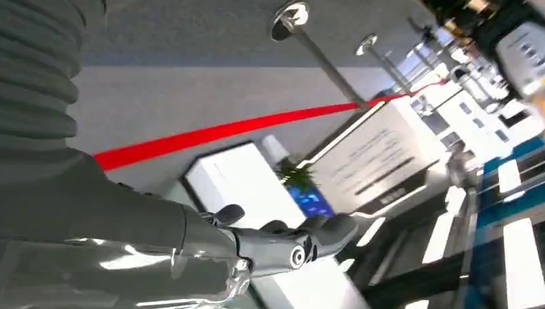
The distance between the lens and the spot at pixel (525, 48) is 1.5 m.
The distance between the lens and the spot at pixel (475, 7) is 1.6 m.
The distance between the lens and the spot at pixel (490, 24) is 1.6 m.
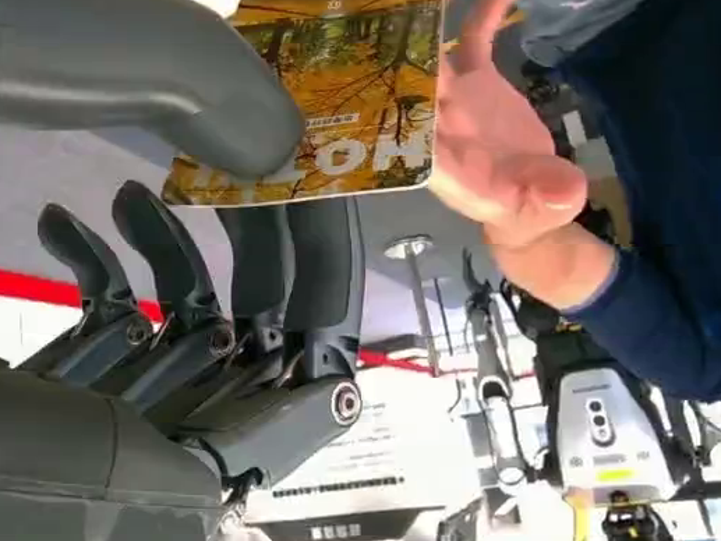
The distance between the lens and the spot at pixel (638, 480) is 1.8 m.
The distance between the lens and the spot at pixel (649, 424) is 1.8 m.
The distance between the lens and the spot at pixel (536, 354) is 2.0 m.
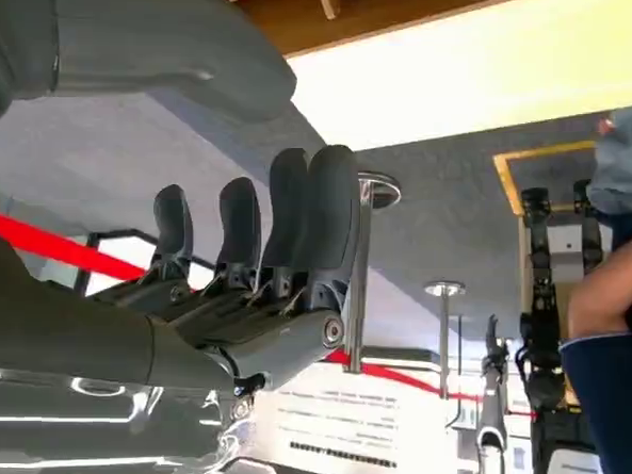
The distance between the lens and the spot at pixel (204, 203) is 2.8 m.
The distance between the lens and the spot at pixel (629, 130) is 0.7 m.
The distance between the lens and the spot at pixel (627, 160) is 0.8 m.
